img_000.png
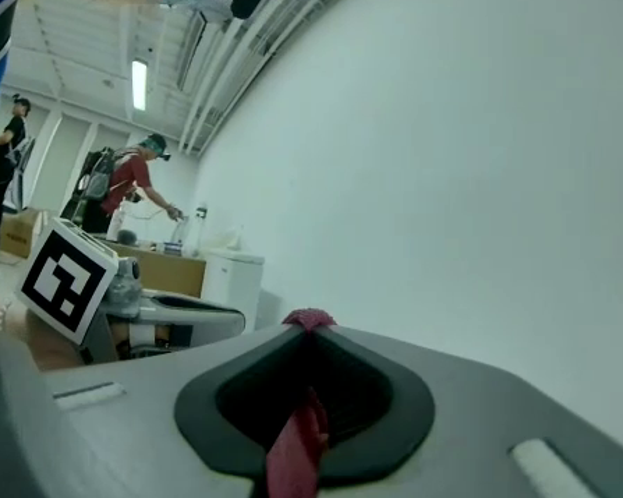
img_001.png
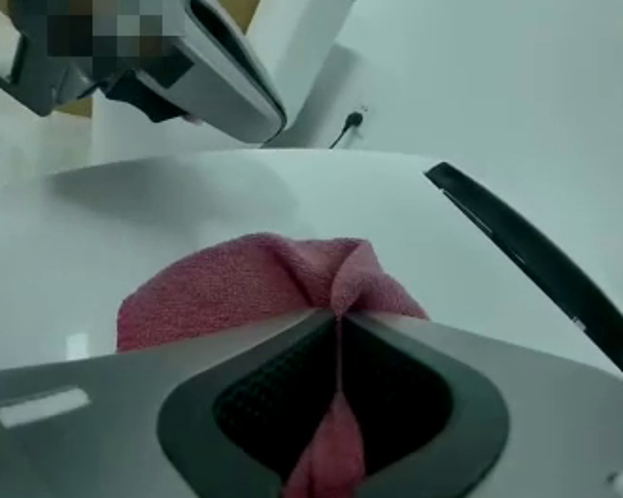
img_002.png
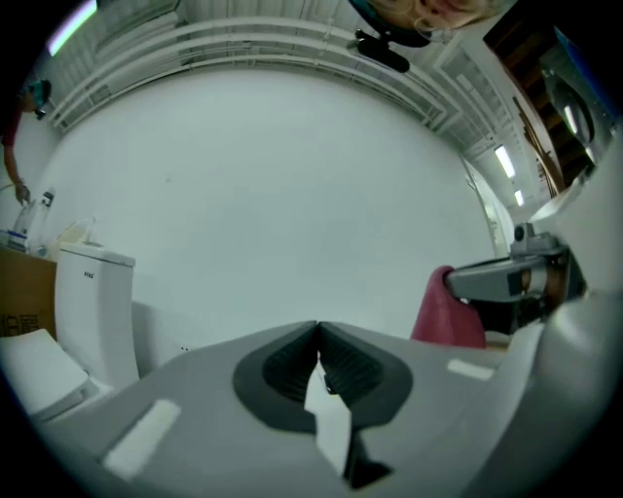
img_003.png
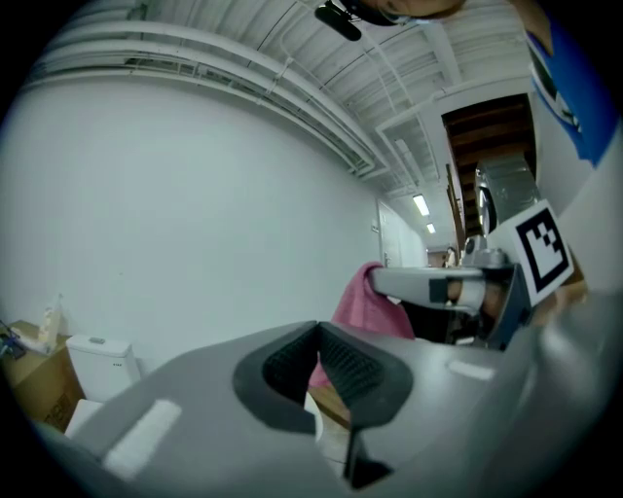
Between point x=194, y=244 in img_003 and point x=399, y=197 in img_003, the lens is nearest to point x=194, y=244 in img_003.
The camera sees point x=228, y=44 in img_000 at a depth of 1.33m.
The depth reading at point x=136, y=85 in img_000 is 1.79m.
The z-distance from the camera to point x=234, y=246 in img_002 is 0.43m.
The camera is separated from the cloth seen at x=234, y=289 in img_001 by 0.12m.
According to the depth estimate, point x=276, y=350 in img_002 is 0.06m from the camera.
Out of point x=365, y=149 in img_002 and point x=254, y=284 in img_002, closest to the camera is point x=254, y=284 in img_002.
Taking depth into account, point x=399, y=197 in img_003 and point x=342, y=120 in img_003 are 2.35m apart.
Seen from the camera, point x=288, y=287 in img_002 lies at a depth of 0.44m.
